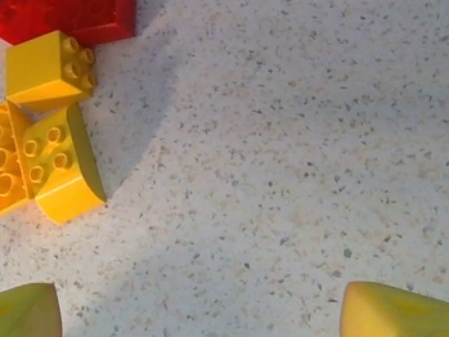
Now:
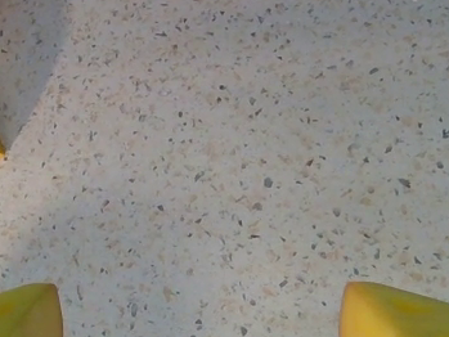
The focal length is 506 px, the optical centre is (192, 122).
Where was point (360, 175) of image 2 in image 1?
[434, 255]
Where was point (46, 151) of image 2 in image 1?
[145, 203]
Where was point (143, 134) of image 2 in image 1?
[235, 198]
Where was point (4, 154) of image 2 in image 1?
[105, 202]
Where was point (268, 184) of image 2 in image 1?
[347, 254]
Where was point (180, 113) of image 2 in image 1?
[270, 183]
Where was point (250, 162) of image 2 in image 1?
[332, 233]
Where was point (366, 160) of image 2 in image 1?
[439, 242]
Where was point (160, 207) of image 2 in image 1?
[246, 265]
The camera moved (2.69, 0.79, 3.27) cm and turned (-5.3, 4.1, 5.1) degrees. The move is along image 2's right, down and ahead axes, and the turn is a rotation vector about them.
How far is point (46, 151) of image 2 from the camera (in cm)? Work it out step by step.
Same point in image 1: (145, 203)
Lens distortion: small
Corrected for the turn = (145, 203) rotated by (5.3, -4.1, -5.1) degrees = (114, 162)
Disparity in x = 114 - 46 = 68 px
Pixels from centre = 114 - 192 = -78 px
Depth = (focal length * move right - pixels from centre * move ahead) / disparity = (506 * 2.69 - (-78) * 3.27) / 68 = (1361.14 - (-255.06)) / 68 = 1616.2 / 68 = 23.8 cm
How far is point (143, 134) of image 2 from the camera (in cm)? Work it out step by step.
Same point in image 1: (235, 198)
Lens distortion: small
Corrected for the turn = (235, 198) rotated by (5.3, -4.1, -5.1) degrees = (203, 148)
Disparity in x = 203 - 143 = 60 px
Pixels from centre = 203 - 192 = 11 px
Depth = (focal length * move right - pixels from centre * move ahead) / disparity = (506 * 2.69 - 11 * 3.27) / 60 = (1361.14 - 35.97) / 60 = 1325.17 / 60 = 22.1 cm
